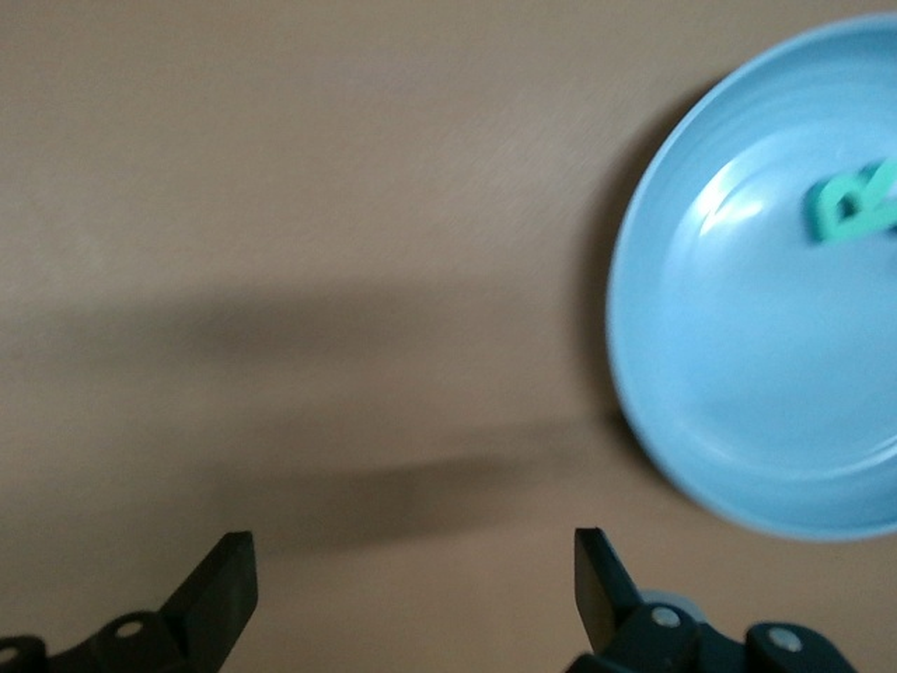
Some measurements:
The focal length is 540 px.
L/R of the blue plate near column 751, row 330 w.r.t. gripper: Right
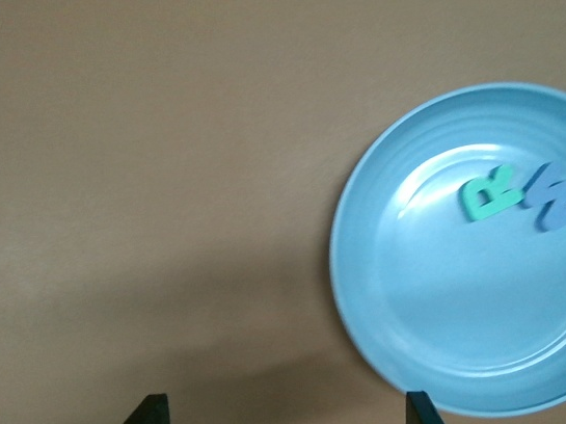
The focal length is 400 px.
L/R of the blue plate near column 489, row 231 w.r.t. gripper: Right
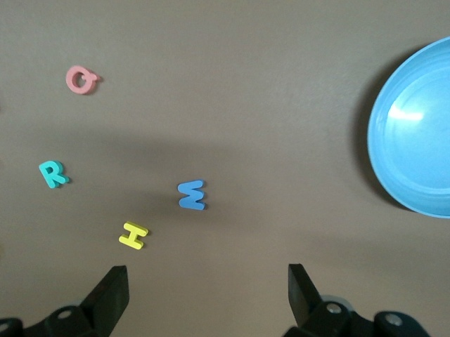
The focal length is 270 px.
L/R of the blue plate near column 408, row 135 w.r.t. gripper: Right
